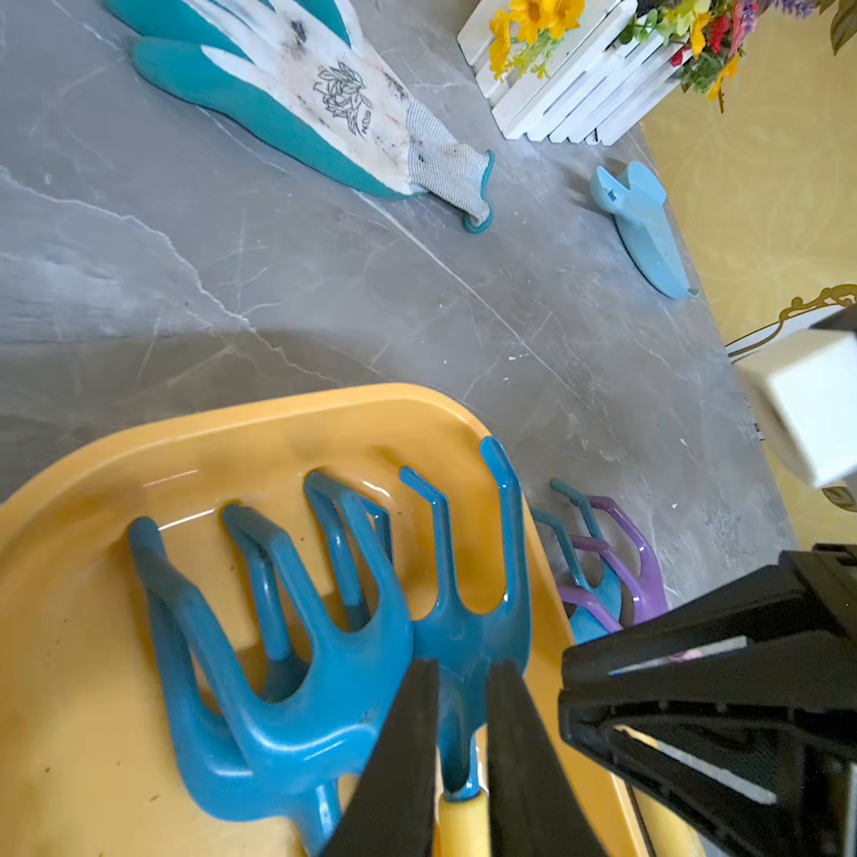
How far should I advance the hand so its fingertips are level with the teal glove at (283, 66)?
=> Approximately 23.5 centimeters
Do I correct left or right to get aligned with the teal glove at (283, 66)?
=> Left
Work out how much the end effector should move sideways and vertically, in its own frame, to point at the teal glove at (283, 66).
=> Left: 8.9 centimeters and up: 12.7 centimeters
